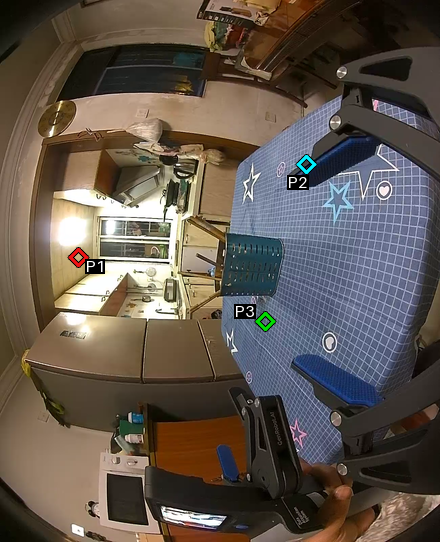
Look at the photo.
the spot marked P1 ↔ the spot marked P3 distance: 299cm
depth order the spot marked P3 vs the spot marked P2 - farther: The spot marked P3
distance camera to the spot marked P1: 242cm
